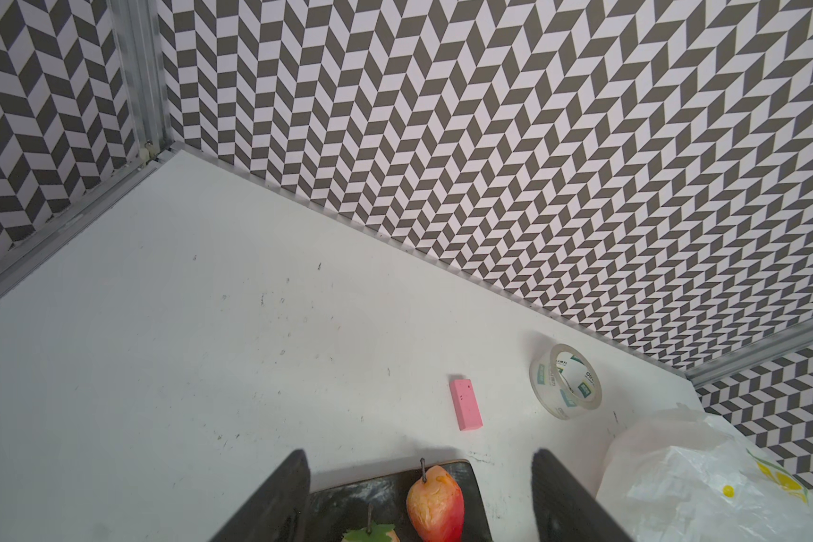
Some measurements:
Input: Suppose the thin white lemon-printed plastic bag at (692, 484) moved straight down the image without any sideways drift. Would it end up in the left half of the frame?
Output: No.
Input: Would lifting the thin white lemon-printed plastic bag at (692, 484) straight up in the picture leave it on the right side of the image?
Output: Yes.
